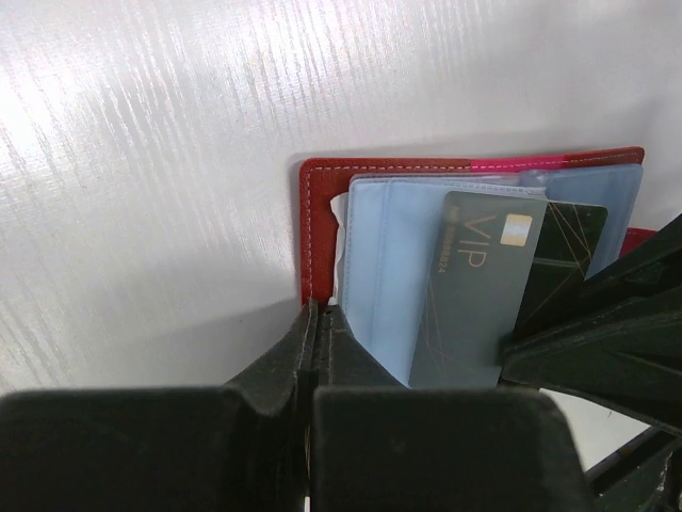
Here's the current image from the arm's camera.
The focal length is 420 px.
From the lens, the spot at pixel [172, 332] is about 13 cm away.
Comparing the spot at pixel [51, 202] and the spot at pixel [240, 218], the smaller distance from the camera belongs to the spot at pixel [51, 202].
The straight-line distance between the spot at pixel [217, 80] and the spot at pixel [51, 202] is 6 cm.
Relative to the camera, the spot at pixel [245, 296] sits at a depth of 14 cm.
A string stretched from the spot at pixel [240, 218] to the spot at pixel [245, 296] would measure 3 cm.
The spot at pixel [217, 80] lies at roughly 12 cm from the camera.
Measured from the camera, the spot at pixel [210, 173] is 13 cm away.
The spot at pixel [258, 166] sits 13 cm from the camera.
